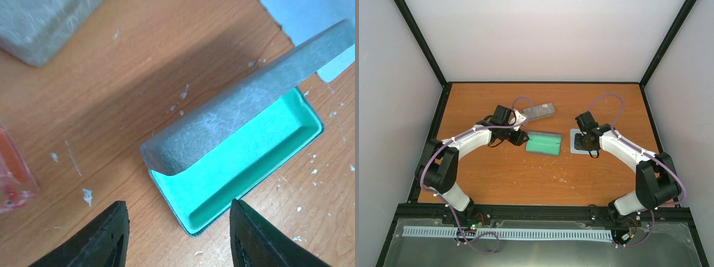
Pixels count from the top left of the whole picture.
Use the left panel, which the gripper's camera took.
Checking: how far is the spot at (x=168, y=71) from my camera right now? Round it. Tell me briefly.
Answer: Roughly 20 centimeters.
Checking: how far is the open green-lined case @ (x=244, y=158) from my camera right now? Round it. Tell me briefly.
Answer: Roughly 20 centimeters.
Checking: how far is the spot at (x=119, y=224) from my camera right now? Round it. Tell me briefly.
Answer: Roughly 8 centimeters.
Checking: how far is the spot at (x=95, y=48) from my camera right now? Round it. Tell me briefly.
Answer: Roughly 19 centimeters.
Checking: how far is the spot at (x=286, y=102) from my camera right now? Round it. Tell me briefly.
Answer: Roughly 21 centimeters.
Checking: how far is the spot at (x=207, y=108) from my camera right now? Round it. Tell me briefly.
Answer: Roughly 11 centimeters.
